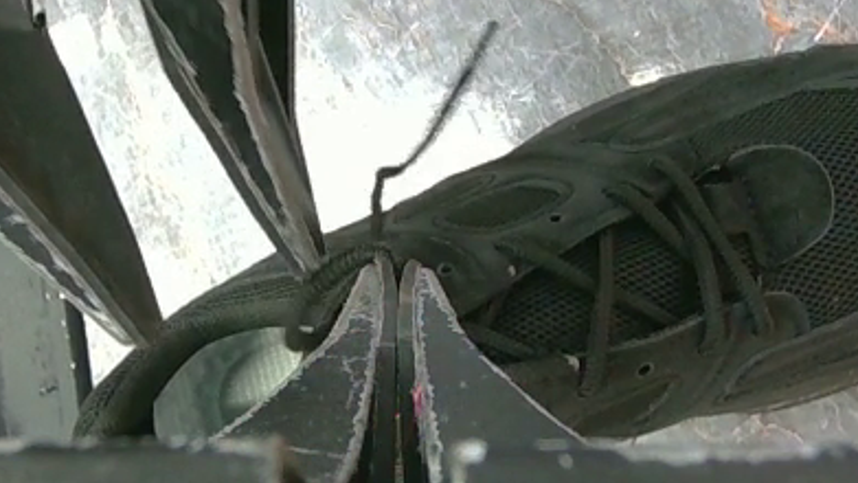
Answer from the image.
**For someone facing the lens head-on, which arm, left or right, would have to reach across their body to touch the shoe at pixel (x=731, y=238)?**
right

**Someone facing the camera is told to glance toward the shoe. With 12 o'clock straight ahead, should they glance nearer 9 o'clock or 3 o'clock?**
9 o'clock

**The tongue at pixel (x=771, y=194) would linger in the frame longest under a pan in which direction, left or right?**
right

